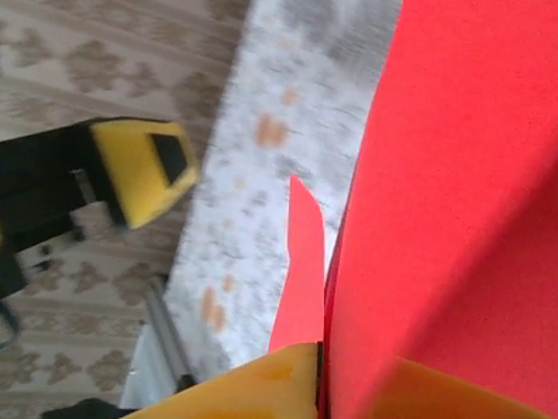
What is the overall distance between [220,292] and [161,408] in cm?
53.6

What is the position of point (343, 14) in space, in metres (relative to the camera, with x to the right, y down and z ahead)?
(0.056, -0.171, 0.469)

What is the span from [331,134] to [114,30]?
1.250 ft

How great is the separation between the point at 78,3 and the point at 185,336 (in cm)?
42.0

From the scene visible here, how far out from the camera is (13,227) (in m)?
0.266

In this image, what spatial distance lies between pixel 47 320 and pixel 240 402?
79.1cm

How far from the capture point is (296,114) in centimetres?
51.7

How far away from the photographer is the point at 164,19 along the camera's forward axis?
0.705m

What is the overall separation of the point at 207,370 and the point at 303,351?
0.536 metres

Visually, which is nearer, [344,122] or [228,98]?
[344,122]

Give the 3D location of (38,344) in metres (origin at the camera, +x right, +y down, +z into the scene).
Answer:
(-0.329, 0.184, 0.798)

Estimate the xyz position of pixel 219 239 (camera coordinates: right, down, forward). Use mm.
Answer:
(-66, 32, 634)

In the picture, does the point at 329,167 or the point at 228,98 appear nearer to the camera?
the point at 329,167

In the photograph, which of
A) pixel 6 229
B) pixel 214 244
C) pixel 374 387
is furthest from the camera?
pixel 214 244

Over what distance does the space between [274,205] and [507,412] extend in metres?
0.460

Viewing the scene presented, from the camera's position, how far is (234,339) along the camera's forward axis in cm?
55.3

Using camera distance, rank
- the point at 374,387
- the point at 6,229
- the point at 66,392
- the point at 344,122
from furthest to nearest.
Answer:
the point at 66,392, the point at 344,122, the point at 6,229, the point at 374,387

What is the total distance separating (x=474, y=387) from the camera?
0.241ft

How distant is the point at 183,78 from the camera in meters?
0.741

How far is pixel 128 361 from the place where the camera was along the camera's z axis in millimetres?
860

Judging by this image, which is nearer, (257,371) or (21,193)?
(257,371)

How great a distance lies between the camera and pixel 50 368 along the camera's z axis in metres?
0.816

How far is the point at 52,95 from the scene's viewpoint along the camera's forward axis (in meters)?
0.690
